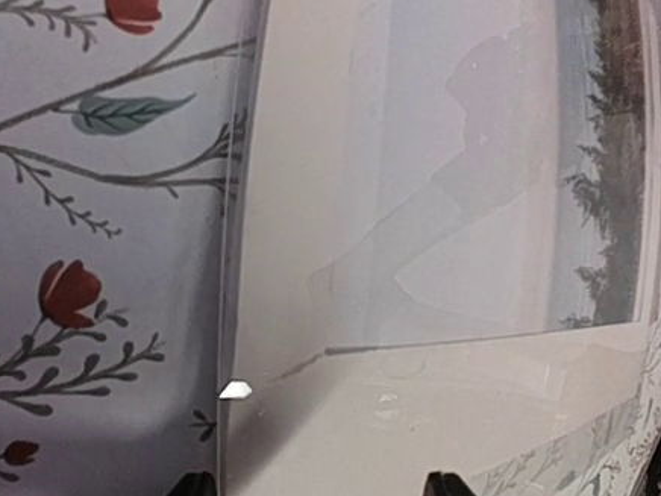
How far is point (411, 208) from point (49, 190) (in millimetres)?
88

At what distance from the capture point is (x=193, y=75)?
92 millimetres

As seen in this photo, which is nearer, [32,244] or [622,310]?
[32,244]

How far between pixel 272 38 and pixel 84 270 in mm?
60

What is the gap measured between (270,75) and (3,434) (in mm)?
86

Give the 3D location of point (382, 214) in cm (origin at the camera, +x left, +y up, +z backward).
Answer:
(-1.3, 0.8, -12.6)

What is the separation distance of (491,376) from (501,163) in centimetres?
7.1

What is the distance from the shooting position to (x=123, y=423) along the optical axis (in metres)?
0.088

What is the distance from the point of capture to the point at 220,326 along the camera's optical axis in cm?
10.0

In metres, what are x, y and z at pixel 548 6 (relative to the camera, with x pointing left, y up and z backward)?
(-0.089, 0.097, -0.181)

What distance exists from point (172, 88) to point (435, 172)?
7.6cm

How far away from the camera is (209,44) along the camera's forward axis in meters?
0.094

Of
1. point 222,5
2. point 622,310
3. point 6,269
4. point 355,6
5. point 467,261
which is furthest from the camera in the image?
point 622,310

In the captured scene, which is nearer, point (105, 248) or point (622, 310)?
point (105, 248)

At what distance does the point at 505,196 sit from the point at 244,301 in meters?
0.099

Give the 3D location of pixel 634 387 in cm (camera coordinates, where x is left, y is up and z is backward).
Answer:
(-20.4, -9.5, -29.9)

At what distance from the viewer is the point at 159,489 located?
93 millimetres

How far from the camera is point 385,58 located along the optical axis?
124 mm

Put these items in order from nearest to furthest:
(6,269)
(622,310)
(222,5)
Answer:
(6,269) < (222,5) < (622,310)

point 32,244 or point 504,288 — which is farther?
point 504,288

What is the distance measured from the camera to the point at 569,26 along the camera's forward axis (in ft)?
0.641

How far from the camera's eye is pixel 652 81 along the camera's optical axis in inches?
11.15

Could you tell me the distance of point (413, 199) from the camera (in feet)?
0.437
